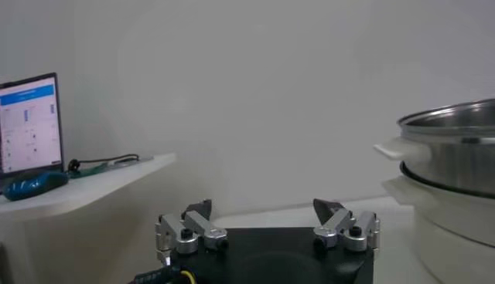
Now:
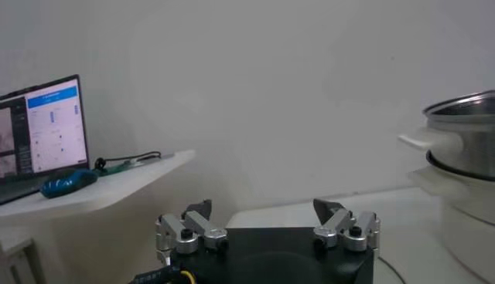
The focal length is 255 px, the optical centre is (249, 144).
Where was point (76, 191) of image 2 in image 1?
[43, 193]
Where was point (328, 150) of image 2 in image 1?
[309, 157]
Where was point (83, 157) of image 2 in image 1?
[58, 158]
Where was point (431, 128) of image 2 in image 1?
[404, 138]
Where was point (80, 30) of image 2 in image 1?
[60, 27]
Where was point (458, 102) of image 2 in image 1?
[430, 114]
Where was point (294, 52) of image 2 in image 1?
[278, 58]
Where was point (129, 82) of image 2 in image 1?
[111, 82]
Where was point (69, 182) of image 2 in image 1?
[36, 184]
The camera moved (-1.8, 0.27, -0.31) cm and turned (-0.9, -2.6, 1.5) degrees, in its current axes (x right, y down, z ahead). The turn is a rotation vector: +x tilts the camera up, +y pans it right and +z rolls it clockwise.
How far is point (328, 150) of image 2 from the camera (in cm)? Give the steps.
Same point in image 1: (309, 157)
Lens distortion: small
With the camera's turn undone = (309, 157) rotated by (0.9, 2.6, -1.5) degrees = (322, 151)
Disparity in x = 322 - 328 = -6 px, too small to triangulate
Depth: about 67.9 cm
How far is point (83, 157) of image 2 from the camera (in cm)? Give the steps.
Same point in image 1: (58, 158)
Lens distortion: small
With the camera's turn undone = (58, 158) rotated by (0.9, 2.6, -1.5) degrees = (76, 158)
Disparity in x = 76 - 83 = -7 px, too small to triangulate
Depth: about 64.7 cm
